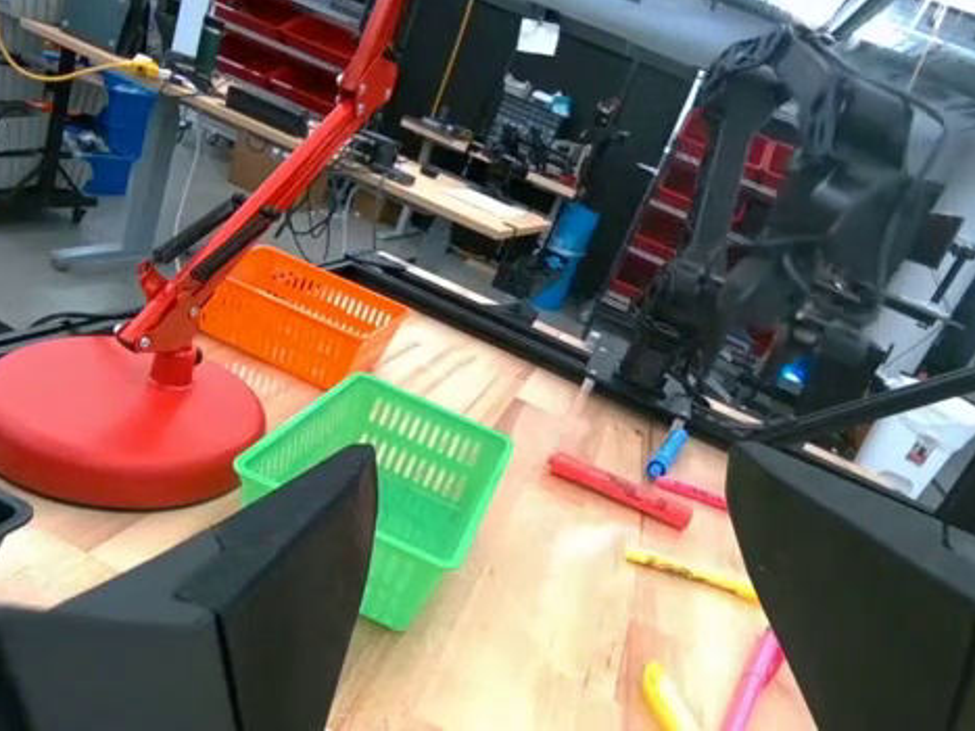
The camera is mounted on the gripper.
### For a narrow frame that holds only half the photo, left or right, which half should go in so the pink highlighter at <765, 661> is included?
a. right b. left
a

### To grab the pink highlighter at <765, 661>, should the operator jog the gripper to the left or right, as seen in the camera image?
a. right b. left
a

